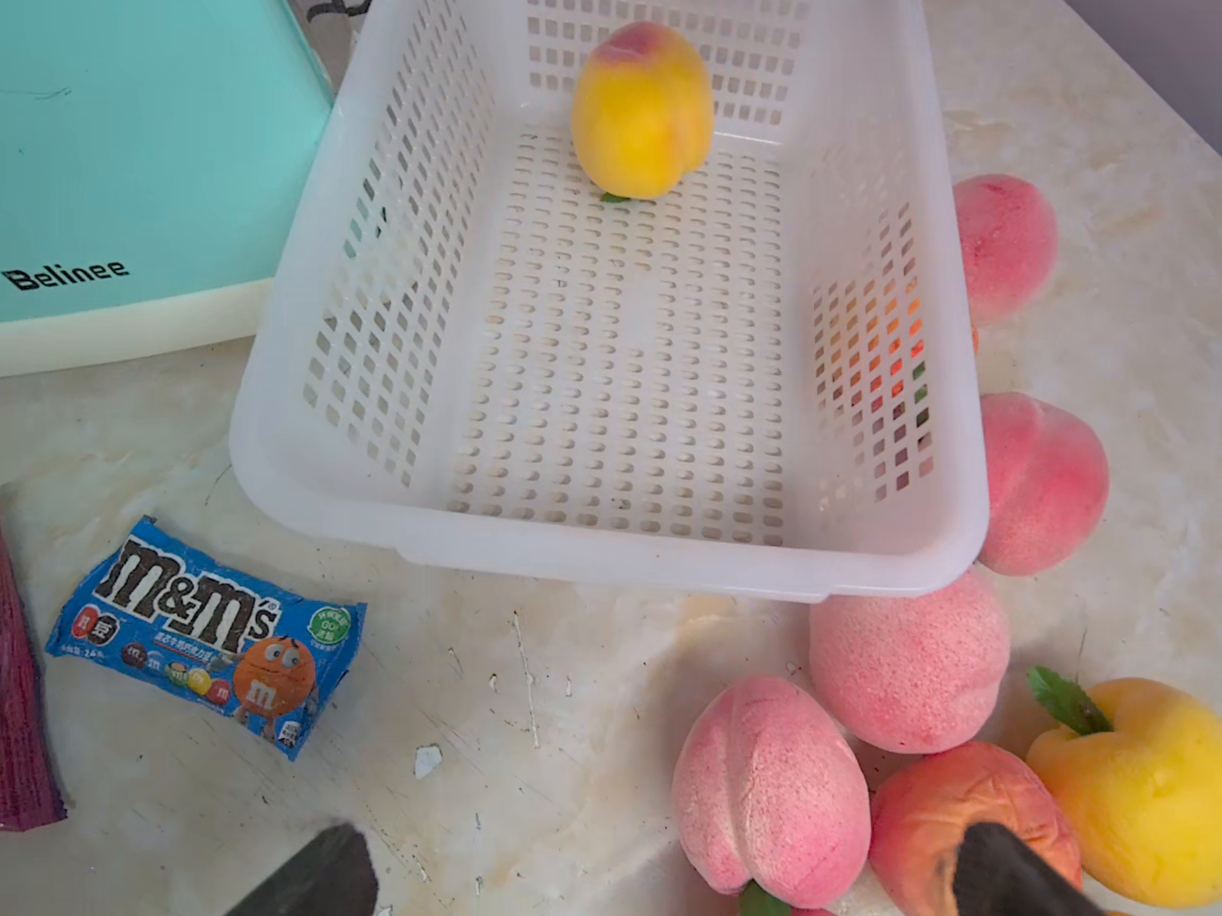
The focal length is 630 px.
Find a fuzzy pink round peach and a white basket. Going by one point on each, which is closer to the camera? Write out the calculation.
Fuzzy pink round peach: pixel (771, 789), depth: about 21.6 cm
White basket: pixel (551, 382), depth: about 33.3 cm
Comparison: 21.6 < 33.3
Closer to the camera: fuzzy pink round peach
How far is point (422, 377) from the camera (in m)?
0.30
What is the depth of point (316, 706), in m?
0.26
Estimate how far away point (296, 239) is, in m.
0.23
